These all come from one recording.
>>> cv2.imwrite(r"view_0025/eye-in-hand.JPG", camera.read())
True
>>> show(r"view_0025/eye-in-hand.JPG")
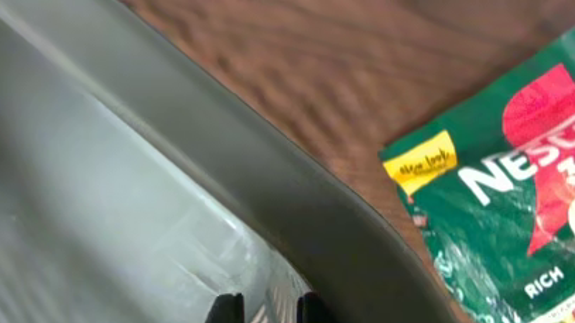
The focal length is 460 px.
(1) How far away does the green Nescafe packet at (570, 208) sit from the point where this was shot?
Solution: around 28.7 cm
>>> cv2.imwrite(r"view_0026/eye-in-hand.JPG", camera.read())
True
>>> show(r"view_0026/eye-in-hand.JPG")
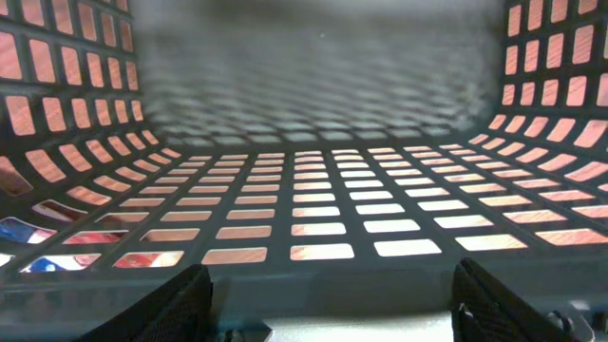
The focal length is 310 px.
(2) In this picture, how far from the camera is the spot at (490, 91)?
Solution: around 31.0 cm
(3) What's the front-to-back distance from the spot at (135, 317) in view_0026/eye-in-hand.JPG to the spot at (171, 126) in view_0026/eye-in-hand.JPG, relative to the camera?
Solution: around 24.7 cm
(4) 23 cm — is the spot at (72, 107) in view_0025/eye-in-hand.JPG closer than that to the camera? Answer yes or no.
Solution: no
